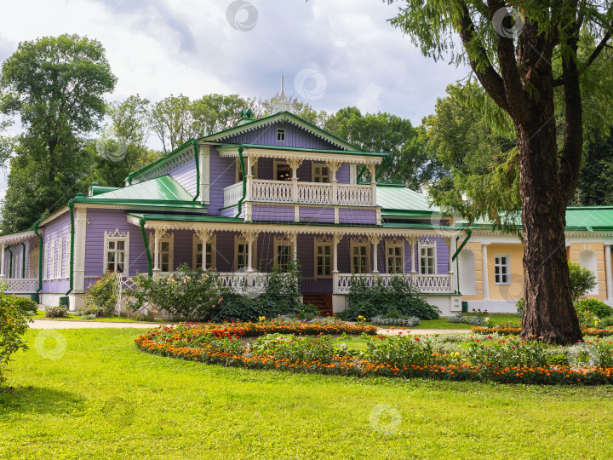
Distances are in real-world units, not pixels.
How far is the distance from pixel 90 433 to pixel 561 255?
8.91 metres

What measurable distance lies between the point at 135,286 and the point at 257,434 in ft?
47.5

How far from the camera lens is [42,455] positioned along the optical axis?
204 inches

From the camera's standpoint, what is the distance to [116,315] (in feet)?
62.4

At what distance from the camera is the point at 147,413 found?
641cm

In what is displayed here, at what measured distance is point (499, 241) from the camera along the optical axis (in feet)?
88.4

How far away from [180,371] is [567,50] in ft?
28.3

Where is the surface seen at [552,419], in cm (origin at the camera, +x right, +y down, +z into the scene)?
(255, 196, 644)

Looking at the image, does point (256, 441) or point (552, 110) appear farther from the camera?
point (552, 110)

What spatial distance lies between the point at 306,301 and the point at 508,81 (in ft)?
43.1

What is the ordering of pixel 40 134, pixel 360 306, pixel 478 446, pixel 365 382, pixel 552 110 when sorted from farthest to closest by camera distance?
pixel 40 134 → pixel 360 306 → pixel 552 110 → pixel 365 382 → pixel 478 446

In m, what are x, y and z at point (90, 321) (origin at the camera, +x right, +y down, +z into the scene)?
(-6.00, 2.54, 17.08)

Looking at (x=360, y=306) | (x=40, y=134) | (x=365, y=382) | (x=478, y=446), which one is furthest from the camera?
(x=40, y=134)

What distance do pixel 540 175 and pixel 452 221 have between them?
1331 centimetres

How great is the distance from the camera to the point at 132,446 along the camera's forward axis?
541 centimetres

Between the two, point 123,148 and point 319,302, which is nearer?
point 319,302

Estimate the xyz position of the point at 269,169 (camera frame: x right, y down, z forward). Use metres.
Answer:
(-1.45, -2.38, 24.15)

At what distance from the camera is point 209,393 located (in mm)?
7362

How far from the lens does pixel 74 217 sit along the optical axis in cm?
2108

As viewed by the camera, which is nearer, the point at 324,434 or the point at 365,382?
the point at 324,434

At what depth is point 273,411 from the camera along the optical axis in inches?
258

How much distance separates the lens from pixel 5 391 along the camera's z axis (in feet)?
23.5

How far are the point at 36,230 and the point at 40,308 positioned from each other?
4.57m
